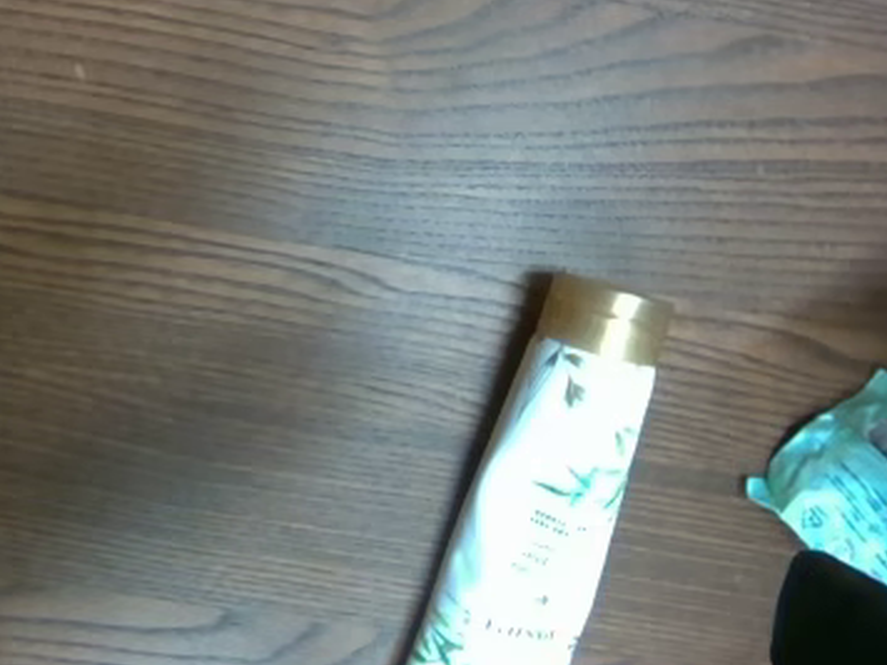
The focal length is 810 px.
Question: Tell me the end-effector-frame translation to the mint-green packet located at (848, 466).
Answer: Right by 0.221 meters, down by 0.140 meters, forward by 0.211 meters.

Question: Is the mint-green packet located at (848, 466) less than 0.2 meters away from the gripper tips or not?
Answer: No.

